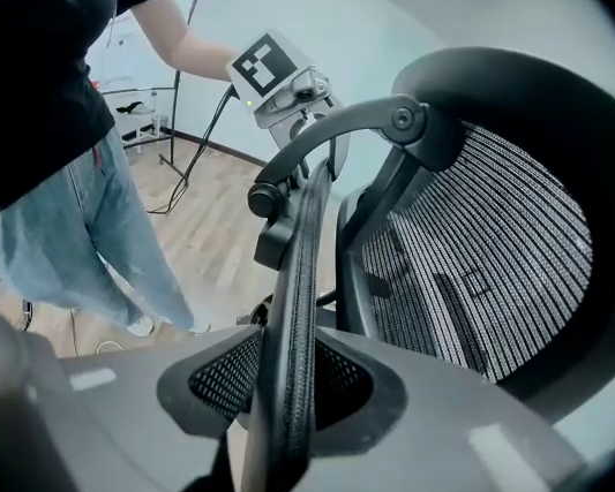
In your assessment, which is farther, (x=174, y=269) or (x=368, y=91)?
(x=368, y=91)

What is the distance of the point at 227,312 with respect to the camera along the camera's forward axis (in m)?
0.943

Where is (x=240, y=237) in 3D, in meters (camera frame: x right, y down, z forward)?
(-0.531, -0.065, 1.317)

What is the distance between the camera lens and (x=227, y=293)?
101.5 cm

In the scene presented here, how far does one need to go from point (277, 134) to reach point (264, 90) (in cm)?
6.3

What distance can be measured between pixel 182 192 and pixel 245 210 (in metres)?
0.603

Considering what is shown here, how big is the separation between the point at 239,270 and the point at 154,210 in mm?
861

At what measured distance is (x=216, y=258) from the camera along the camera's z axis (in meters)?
1.110

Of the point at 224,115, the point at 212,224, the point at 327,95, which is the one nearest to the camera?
the point at 327,95

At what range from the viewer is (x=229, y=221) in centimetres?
136.0

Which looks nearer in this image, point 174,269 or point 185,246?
point 174,269

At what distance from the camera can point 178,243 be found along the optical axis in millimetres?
1020

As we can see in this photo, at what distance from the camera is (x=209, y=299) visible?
933 millimetres

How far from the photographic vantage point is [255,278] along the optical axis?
46.36 inches

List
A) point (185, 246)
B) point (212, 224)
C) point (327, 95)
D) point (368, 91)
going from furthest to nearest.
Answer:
point (368, 91)
point (212, 224)
point (185, 246)
point (327, 95)

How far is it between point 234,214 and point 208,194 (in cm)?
35.2

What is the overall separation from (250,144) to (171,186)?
120.5 cm

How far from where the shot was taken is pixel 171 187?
126.1 cm

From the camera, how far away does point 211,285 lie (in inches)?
38.97

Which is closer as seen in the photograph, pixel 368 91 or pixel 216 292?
pixel 216 292

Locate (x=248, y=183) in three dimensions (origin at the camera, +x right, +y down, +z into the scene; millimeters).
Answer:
(-649, -702, 1809)

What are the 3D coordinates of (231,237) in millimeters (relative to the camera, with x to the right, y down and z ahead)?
(-592, -63, 1274)

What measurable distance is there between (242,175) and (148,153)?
1.171 metres
